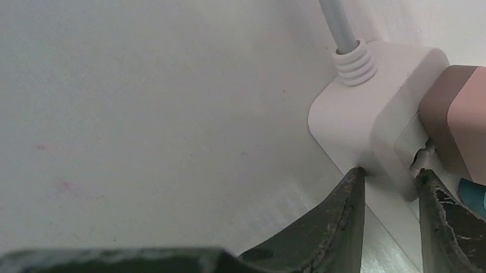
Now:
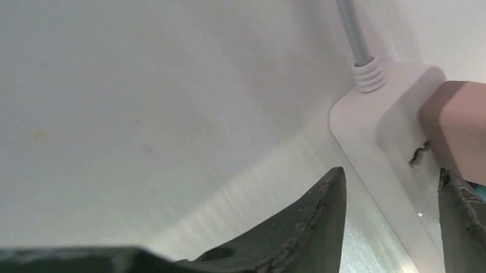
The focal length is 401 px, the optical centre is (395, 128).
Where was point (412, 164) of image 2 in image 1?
[412, 168]
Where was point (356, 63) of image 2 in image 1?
[337, 50]
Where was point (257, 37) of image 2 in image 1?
[209, 20]
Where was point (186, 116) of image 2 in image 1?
[117, 130]
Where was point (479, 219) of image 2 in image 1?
on the gripper
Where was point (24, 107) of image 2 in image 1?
out of view
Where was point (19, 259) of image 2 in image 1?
on the gripper
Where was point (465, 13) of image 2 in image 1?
out of view
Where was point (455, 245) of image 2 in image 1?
on the gripper
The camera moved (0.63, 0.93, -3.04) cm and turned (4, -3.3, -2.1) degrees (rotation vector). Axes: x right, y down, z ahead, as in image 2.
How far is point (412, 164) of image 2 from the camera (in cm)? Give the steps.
Match in image 1: (412, 168)
Lens distortion: small
Corrected for the turn = (412, 168) rotated by (-4, 3.3, 2.1) degrees = (433, 198)
Parallax in y = 198 - 164 = 34 px
Pixels from centre = 198 - 128 = 70 px
Depth = (focal length * move down - pixels from centre * move ahead) / parallax = (401 * 0.93 - 70 * (-3.04)) / 34 = (372.93 - (-212.8)) / 34 = 585.73 / 34 = 17.2 cm
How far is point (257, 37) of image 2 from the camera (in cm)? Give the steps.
Match in image 1: (209, 20)
Lens distortion: small
Corrected for the turn = (209, 20) rotated by (-4, 3.3, 2.1) degrees = (243, 46)
Parallax in x = 243 - 257 = -14 px
Pixels from centre = 243 - 395 = -152 px
Depth = (focal length * move right - pixels from centre * move ahead) / parallax = (401 * 0.63 - (-152) * (-3.04)) / (-14) = (252.63 - 462.08) / (-14) = -209.45 / (-14) = 15.0 cm
